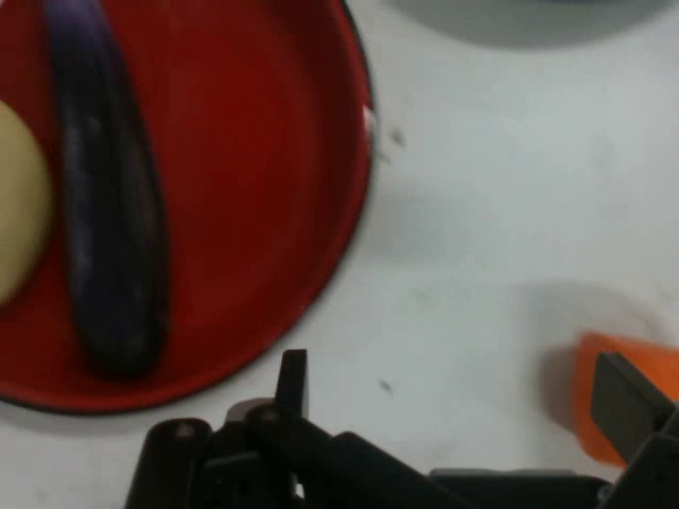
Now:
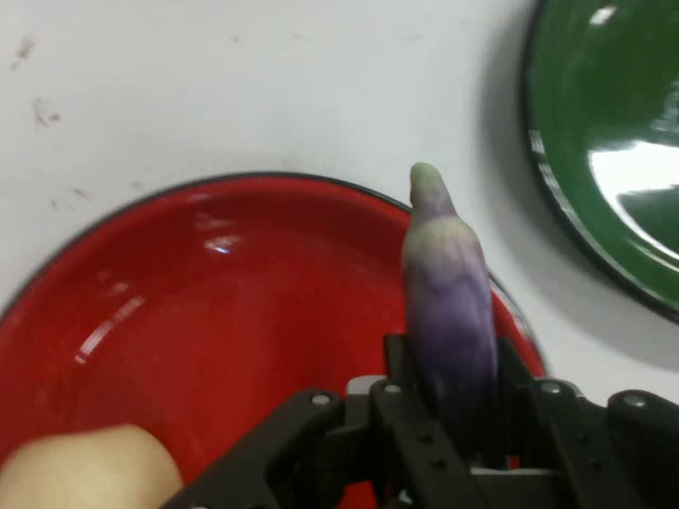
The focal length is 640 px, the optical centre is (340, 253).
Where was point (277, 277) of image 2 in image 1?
out of view
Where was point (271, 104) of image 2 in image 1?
out of view
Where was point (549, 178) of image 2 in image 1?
out of view
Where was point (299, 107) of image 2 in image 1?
out of view
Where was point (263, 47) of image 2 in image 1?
out of view
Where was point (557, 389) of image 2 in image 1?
on the gripper
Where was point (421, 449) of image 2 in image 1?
on the gripper
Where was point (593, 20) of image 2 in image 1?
out of view
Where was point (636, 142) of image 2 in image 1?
out of view
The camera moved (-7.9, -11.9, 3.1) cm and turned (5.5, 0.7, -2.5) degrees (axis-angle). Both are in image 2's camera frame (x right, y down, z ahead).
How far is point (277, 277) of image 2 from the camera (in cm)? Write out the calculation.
In image 1: out of view, so can't triangulate
Depth by eye ≈ 29.7 cm
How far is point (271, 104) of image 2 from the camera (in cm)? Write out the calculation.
In image 1: out of view, so can't triangulate
Depth by eye ≈ 31.5 cm
